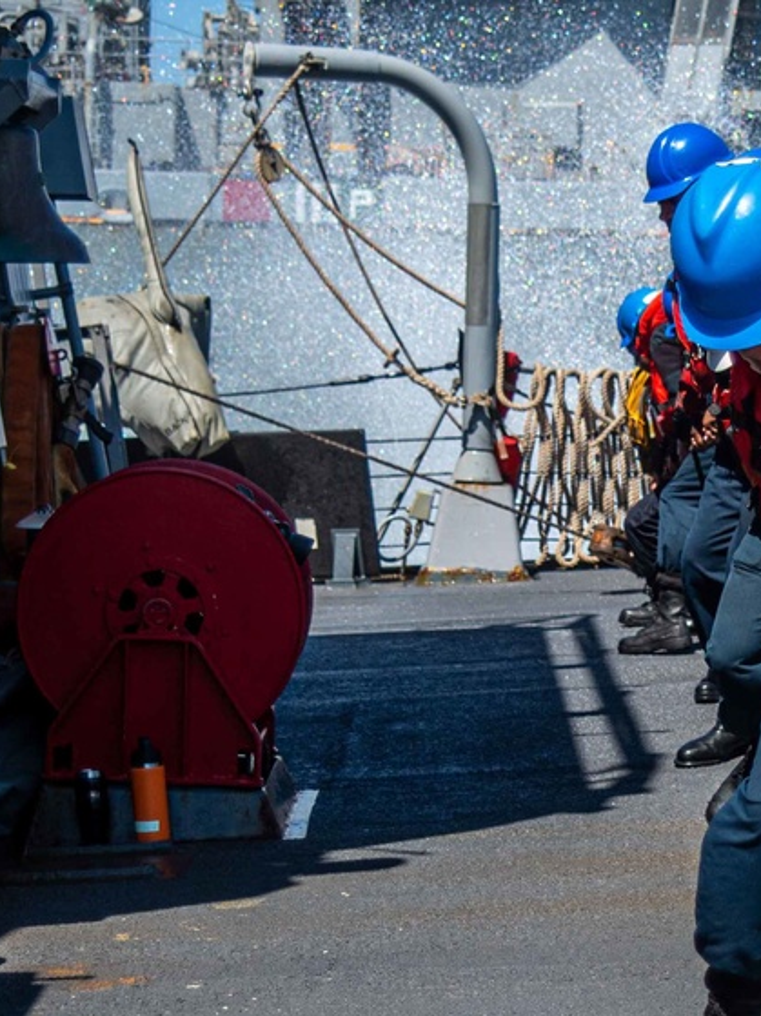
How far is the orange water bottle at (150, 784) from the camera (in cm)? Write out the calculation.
Edge pixels: (146, 737), (153, 844)
Real size parallel to the image plane ≈ 33.1 cm
Apparent size = √((153 - 146)² + (844 - 737)²) = 107 px
Focal length ≈ 1840 px
Distance from the camera = focal length · real size / apparent size = 1840 · 33.1 / 107 = 569.2 cm
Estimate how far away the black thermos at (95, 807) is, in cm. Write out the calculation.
Edge pixels: (90, 767), (95, 846)
Real size parallel to the image plane ≈ 24.2 cm
Apparent size = √((95 - 90)² + (846 - 767)²) = 79 px
Distance from the camera = focal length · real size / apparent size = 1840 · 24.2 / 79 = 563.6 cm
